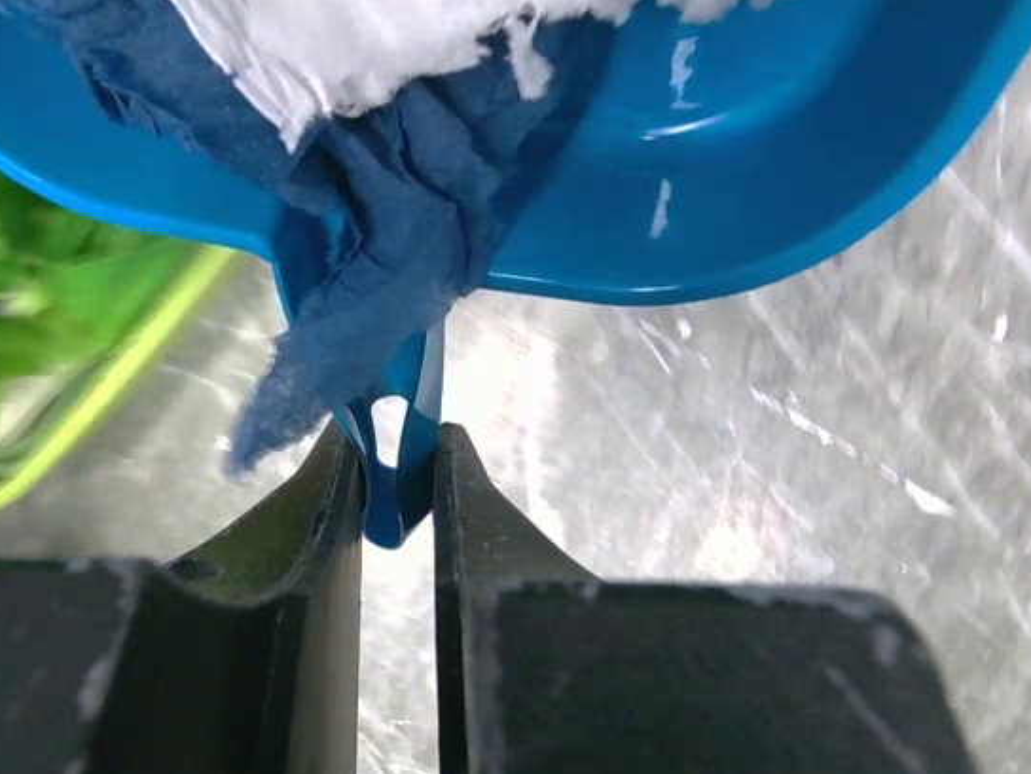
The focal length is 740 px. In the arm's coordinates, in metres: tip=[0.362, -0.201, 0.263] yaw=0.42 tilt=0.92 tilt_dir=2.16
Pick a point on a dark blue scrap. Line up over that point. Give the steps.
Dark blue scrap: pixel (414, 169)
Going straight down, the gripper lands at: (529, 394)
Offset right in the image ≈ 0.016 m (measured parallel to the ground, though from here the point appears left of the landing spot)
Offset up in the image ≈ 0.038 m
Image right, in the arm's axes = (cos(yaw), sin(yaw)) = (cos(0.42), sin(0.42)) = (0.913, 0.408)
Image up, in the arm's axes = (-sin(yaw), cos(yaw)) = (-0.408, 0.913)
Move = offset right * image right + offset up * image up = 0.016 * (0.913, 0.408) + 0.038 * (-0.408, 0.913) = (-0.001, 0.041) m
Target = tip + move = (0.362, -0.201) + (-0.001, 0.041) = (0.361, -0.160) m
Length of the move = sqrt((-0.001)^2 + 0.041^2) = 0.041 m
Lined up to begin with (within 0.02 m)? 0.041 >= 0.02, so no
